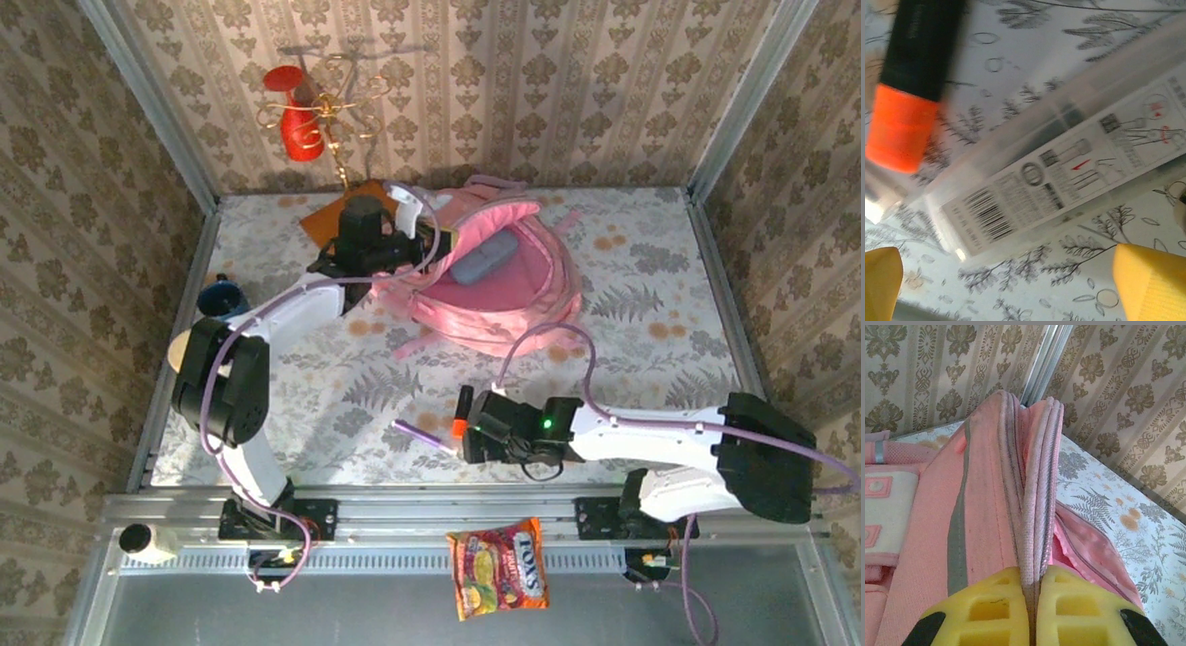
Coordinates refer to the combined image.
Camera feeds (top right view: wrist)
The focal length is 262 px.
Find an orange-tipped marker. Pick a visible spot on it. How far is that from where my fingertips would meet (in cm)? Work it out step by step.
Where the fingertips would meet: pixel (1008, 260), depth ~ 9.3 cm
Orange-tipped marker: pixel (906, 114), depth ~ 10.3 cm
Ahead = object depth - fingertip depth = 10.3 - 9.3 = 1.0 cm
Right of the fingertips ~ -4.0 cm
Down from the fingertips ~ -5.4 cm
Total distance = sqrt(ahead**2 + right**2 + down**2) = sqrt(1.0**2 + (-4.0)**2 + (-5.4)**2) = 6.8 cm
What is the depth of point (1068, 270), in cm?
11.1
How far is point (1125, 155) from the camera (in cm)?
8.6
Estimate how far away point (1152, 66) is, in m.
0.091
